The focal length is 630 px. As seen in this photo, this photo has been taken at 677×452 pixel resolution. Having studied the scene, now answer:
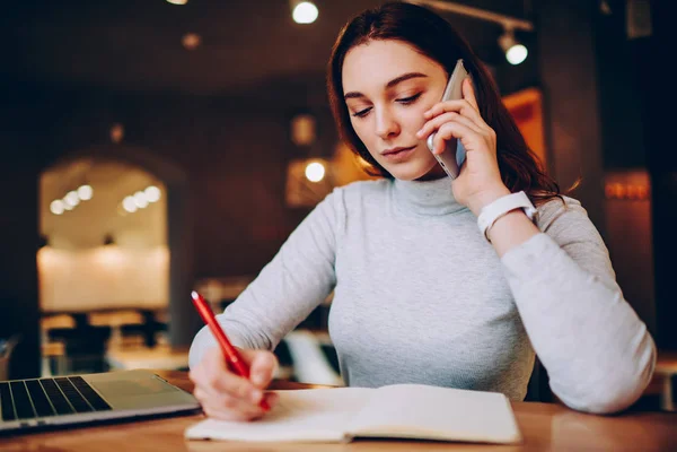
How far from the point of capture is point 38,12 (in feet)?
16.5

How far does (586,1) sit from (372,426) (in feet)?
14.6

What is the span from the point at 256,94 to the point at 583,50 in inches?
181

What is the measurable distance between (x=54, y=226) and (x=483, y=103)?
46.4 ft

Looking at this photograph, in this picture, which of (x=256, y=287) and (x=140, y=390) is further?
(x=256, y=287)

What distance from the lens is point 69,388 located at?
41.7 inches

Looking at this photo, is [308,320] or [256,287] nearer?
[256,287]

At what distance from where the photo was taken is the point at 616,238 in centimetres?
461

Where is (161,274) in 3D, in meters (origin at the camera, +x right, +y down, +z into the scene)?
(-3.98, 1.08, 14.30)

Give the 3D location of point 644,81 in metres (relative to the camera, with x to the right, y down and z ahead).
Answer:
(2.15, -1.01, 4.46)

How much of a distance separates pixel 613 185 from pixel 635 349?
4.25m

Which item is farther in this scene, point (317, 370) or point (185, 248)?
point (185, 248)

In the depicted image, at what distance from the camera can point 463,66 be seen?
4.24ft

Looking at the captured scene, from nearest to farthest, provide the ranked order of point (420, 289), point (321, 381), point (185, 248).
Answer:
point (420, 289) → point (321, 381) → point (185, 248)

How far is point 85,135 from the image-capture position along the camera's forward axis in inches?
293

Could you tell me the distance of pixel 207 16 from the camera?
5.25 meters

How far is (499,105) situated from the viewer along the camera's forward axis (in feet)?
4.47

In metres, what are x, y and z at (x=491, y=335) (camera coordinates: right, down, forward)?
(0.29, 0.21, 1.20)

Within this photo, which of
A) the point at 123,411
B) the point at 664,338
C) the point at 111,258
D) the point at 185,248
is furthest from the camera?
the point at 111,258

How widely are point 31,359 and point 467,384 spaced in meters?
6.76

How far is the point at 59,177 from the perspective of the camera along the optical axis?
12906 millimetres

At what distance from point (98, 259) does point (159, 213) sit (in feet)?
5.47

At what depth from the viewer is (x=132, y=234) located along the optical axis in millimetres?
14617
